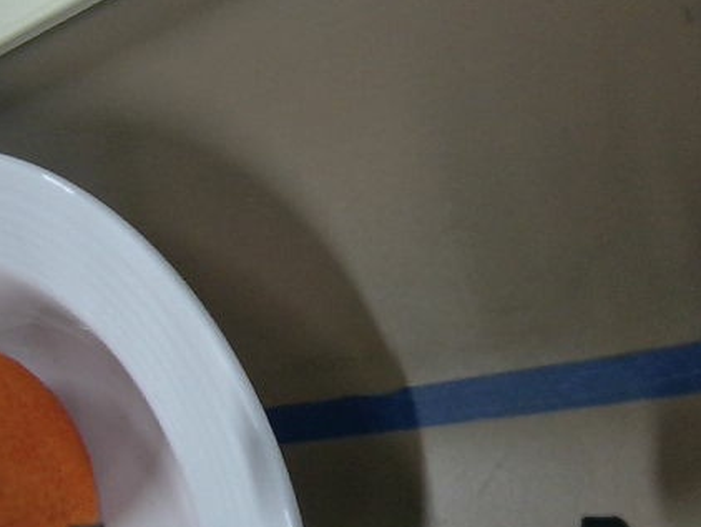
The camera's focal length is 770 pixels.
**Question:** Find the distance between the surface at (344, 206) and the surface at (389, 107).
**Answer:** A string stretched from the surface at (344, 206) to the surface at (389, 107) would measure 26 millimeters.

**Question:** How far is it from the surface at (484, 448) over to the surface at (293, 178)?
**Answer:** Measured in 3D, the distance from the surface at (484, 448) to the surface at (293, 178) is 78 millimeters.

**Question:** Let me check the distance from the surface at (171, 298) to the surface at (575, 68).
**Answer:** The vector from the surface at (171, 298) to the surface at (575, 68) has a length of 99 millimeters.

